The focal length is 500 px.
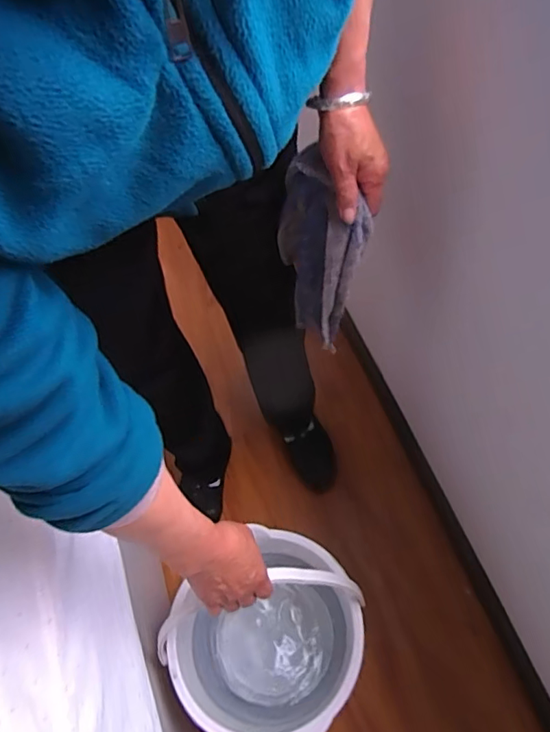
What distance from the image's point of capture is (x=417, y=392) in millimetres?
913

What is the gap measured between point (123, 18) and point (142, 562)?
88.5 centimetres

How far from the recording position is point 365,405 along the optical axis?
1096 mm

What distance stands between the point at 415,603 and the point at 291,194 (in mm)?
758

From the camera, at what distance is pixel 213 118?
9.16 inches

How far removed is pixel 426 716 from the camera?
0.808 m

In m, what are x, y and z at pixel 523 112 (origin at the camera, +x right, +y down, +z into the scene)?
(0.252, -0.256, 0.513)

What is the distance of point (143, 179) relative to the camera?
24.2 centimetres

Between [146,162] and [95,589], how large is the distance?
1.754 feet

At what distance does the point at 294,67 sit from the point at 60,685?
1.792ft

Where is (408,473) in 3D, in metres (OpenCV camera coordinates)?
(0.277, 0.223, 1.024)

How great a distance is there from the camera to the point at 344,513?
1025mm

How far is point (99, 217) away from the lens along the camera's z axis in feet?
0.797

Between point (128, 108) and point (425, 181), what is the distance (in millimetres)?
531

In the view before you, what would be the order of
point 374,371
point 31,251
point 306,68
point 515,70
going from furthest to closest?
point 374,371, point 515,70, point 306,68, point 31,251

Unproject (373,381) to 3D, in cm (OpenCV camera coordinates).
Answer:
(21.6, 3.5, 109.1)

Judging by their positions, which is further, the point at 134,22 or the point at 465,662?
the point at 465,662

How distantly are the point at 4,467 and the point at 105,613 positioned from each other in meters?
0.396

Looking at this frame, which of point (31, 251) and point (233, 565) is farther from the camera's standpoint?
point (233, 565)

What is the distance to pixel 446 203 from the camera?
629mm

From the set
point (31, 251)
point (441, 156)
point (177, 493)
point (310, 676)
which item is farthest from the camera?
point (310, 676)

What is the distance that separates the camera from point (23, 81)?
16.7cm

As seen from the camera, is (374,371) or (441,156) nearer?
(441,156)
